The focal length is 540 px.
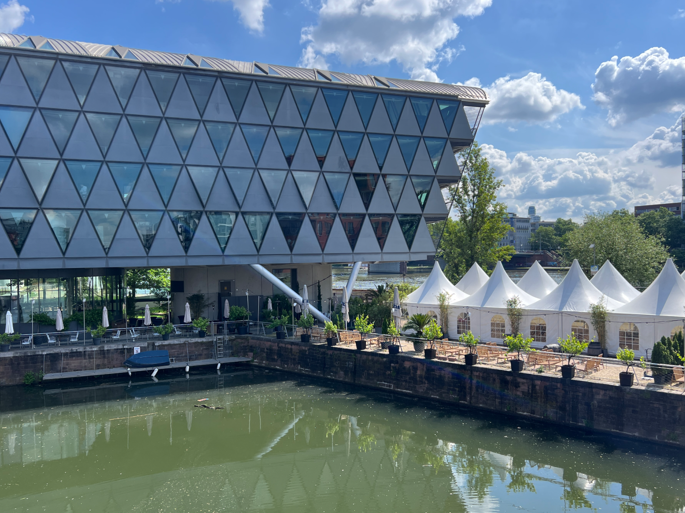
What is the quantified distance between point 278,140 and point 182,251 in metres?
8.89

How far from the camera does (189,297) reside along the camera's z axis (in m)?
35.6

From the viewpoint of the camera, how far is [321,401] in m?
24.2

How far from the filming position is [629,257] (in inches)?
1893

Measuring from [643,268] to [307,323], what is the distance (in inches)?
1323

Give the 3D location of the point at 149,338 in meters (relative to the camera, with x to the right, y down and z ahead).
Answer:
(-11.02, 4.71, 30.57)

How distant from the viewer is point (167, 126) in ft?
101

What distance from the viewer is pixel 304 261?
1346 inches

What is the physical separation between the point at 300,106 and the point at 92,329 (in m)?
18.0

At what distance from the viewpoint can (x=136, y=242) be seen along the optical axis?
30082 millimetres

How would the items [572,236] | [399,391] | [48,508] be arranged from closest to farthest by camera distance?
[48,508], [399,391], [572,236]

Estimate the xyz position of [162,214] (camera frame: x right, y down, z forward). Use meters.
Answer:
(-10.28, -2.39, 30.65)

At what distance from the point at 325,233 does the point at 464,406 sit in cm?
1557

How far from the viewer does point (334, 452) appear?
60.0 feet

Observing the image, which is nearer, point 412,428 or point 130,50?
point 412,428

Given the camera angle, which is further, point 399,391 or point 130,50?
point 130,50

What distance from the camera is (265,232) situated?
3292 centimetres

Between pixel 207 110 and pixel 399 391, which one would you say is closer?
pixel 399 391

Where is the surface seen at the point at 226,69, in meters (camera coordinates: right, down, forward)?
(-6.87, -11.04, 31.92)

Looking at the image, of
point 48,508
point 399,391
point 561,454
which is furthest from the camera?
point 399,391

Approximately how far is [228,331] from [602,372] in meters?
21.1

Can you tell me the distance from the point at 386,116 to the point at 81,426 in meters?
24.9

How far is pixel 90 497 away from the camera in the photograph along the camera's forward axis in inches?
577
